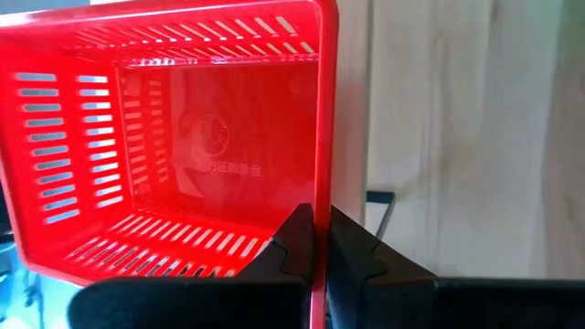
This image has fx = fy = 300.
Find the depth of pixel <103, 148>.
Somewhere near 7.2 inches.

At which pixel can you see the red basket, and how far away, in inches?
<184, 147>, 7.3 inches

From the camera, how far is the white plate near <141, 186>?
I'd need a view that shows the white plate, and this one doesn't.

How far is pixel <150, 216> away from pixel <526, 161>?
Estimated: 11.1 inches.

